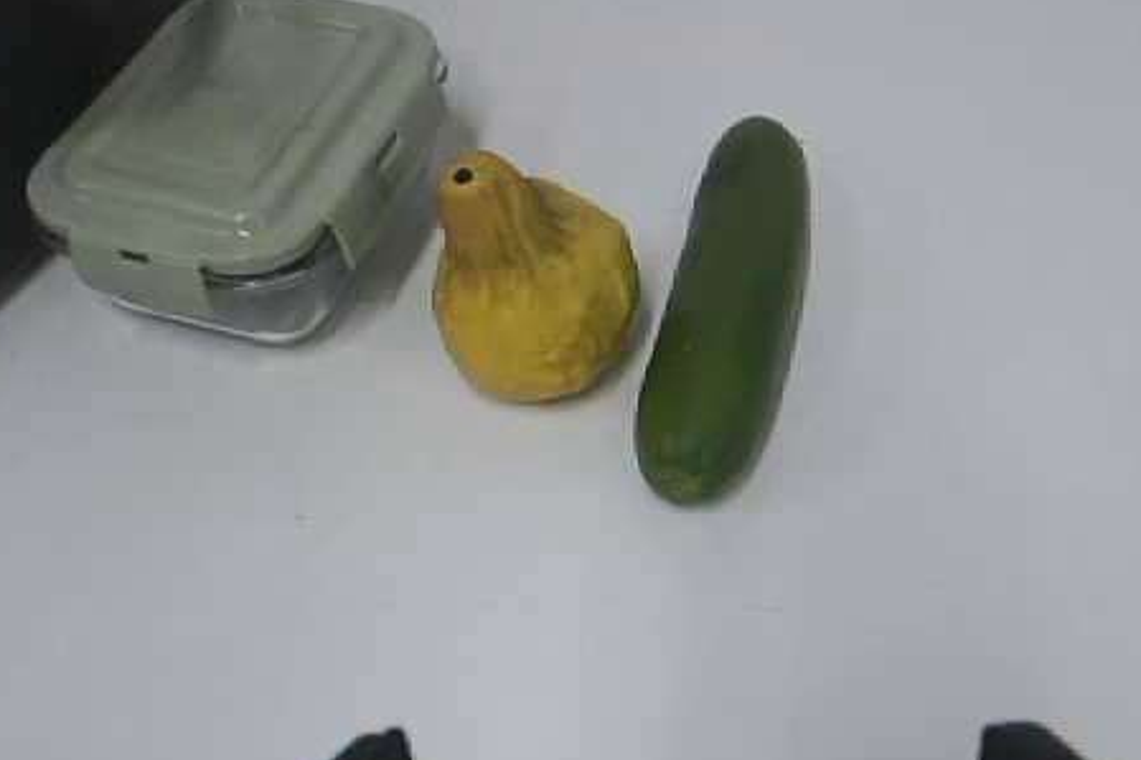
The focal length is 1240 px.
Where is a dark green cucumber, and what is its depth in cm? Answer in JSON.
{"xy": [725, 301], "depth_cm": 40.2}
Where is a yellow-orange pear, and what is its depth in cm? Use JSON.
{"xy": [537, 275], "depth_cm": 38.5}
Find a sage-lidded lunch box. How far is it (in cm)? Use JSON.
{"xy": [240, 151], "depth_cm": 40.8}
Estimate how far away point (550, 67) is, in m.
0.537
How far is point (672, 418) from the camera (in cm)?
38.2
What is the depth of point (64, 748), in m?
0.353
